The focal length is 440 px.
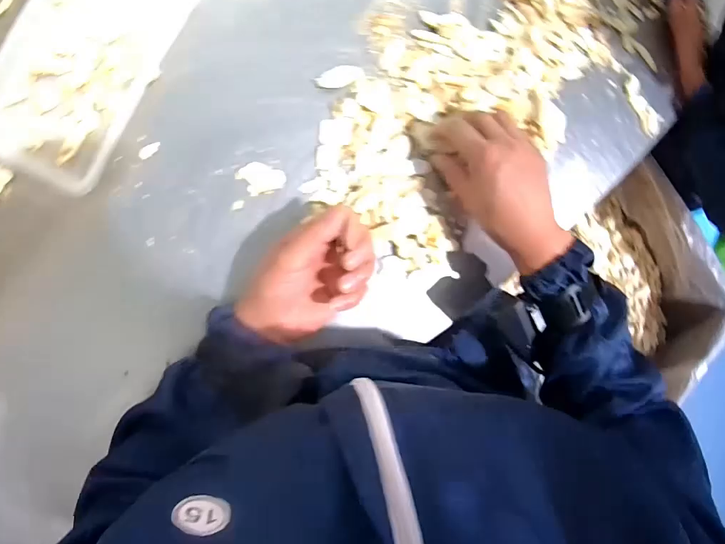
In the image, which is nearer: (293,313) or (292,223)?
(293,313)

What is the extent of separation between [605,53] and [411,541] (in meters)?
0.575

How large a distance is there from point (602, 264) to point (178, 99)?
0.724 metres

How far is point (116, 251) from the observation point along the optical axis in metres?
0.389

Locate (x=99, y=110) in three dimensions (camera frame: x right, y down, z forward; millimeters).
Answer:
(-256, -169, 363)

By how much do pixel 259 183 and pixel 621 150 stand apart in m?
0.439

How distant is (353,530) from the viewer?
18.1cm

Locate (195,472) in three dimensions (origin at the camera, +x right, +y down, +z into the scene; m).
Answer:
(-0.096, 0.124, 0.234)

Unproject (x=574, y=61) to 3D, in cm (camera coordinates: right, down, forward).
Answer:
(27.2, -24.4, 44.3)

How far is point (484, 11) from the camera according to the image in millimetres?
426

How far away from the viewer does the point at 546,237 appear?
13.56 inches

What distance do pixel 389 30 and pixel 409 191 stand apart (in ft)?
0.577

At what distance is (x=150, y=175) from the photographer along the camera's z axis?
0.388 metres

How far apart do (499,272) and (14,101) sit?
566mm

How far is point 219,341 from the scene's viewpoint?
0.358 metres

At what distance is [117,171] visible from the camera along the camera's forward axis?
38.1cm

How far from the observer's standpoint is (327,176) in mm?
409

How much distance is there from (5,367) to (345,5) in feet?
1.831

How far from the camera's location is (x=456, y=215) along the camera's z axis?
0.433 metres
